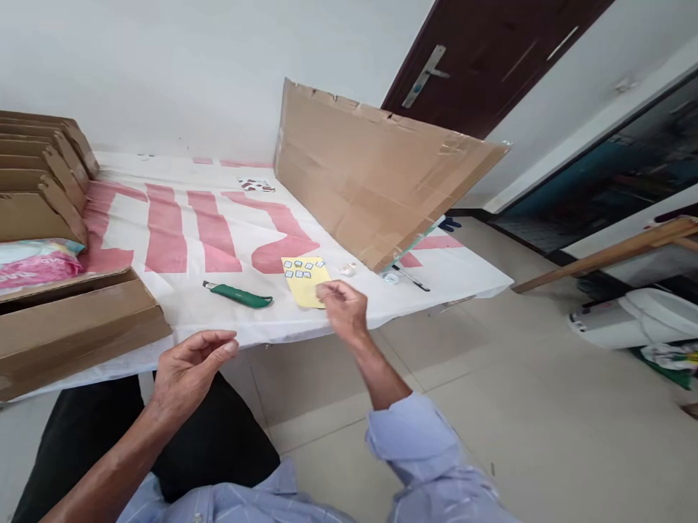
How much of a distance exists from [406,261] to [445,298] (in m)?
0.18

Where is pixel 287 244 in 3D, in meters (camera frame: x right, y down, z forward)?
(-0.179, -0.068, 0.653)

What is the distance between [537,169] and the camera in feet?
7.93

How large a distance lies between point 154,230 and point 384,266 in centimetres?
64.4

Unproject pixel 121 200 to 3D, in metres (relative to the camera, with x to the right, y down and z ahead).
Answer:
(-0.672, -0.247, 0.543)

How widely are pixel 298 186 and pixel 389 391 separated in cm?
81.7

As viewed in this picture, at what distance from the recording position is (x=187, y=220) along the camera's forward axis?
0.59 m

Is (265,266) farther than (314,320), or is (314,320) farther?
(265,266)

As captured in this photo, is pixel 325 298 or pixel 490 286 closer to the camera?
pixel 325 298

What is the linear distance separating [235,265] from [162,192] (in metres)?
0.48

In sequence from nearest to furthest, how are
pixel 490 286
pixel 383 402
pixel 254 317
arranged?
pixel 383 402 < pixel 254 317 < pixel 490 286

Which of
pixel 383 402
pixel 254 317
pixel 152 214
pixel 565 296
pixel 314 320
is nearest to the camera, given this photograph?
pixel 383 402

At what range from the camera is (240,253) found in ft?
1.84

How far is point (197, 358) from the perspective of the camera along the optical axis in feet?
0.85

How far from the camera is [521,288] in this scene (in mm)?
1897

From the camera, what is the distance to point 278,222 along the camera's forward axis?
0.72m

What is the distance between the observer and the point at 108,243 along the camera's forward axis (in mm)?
428

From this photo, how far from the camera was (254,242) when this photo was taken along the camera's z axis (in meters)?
0.61

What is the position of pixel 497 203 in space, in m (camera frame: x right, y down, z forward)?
(1.371, -0.744, 2.657)

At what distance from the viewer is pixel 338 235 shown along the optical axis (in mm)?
729

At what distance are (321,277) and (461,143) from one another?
0.43 meters

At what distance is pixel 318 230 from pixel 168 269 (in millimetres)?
471

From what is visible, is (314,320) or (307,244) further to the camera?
(307,244)
